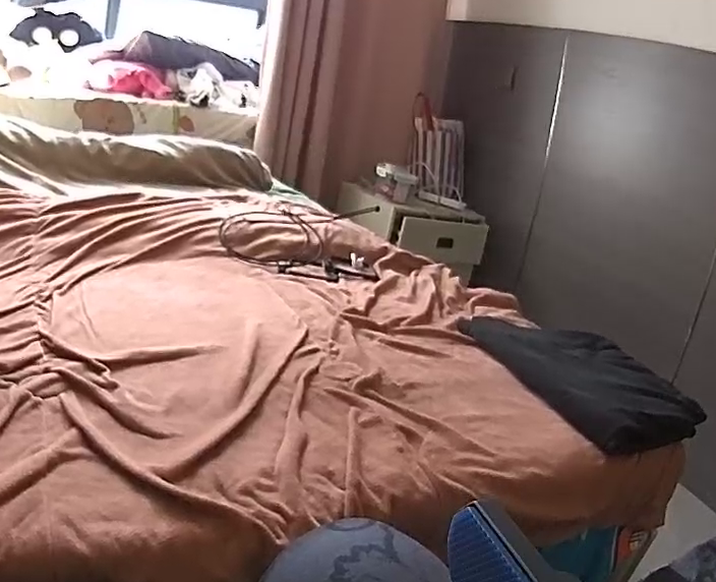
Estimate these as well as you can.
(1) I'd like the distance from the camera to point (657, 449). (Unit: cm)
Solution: 77.6 centimeters
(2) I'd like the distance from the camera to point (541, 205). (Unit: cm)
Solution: 207.8 centimeters
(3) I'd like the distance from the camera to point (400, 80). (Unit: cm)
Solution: 225.8 centimeters
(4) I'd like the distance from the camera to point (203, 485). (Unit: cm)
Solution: 48.1 centimeters
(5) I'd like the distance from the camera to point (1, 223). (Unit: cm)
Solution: 95.4 centimeters
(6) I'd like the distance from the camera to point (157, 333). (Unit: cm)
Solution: 73.2 centimeters
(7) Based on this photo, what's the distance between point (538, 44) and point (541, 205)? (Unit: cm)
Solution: 56.1 centimeters
